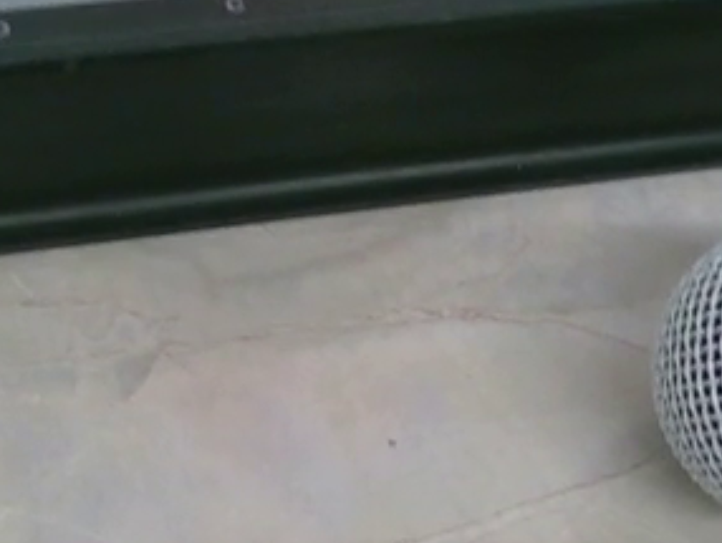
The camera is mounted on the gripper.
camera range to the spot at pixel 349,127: 190 mm.
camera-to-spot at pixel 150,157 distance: 184 mm.
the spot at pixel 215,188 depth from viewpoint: 192 mm.
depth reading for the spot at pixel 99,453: 160 mm.
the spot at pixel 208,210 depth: 192 mm.
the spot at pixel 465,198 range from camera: 204 mm.
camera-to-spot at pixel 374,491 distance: 158 mm.
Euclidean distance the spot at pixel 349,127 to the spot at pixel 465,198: 30 mm.
